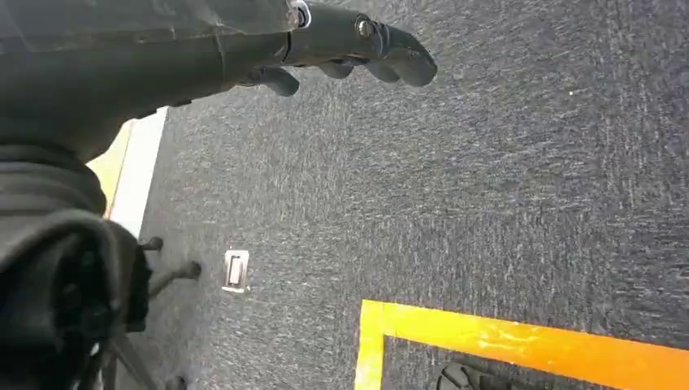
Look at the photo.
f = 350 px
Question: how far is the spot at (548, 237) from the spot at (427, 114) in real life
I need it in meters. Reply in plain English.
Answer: A straight line from the spot at (427, 114) to the spot at (548, 237) would be 0.328 meters long.

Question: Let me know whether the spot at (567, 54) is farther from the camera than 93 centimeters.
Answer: No

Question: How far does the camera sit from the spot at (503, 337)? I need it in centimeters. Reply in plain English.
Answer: The camera is separated from the spot at (503, 337) by 53.9 centimeters.

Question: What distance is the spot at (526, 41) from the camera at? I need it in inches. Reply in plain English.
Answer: In camera coordinates, the spot at (526, 41) has a depth of 24.0 inches.

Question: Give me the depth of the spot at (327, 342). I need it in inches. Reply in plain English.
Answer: The spot at (327, 342) sits 30.5 inches from the camera.

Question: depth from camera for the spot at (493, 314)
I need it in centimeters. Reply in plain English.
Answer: The camera is separated from the spot at (493, 314) by 55.7 centimeters.

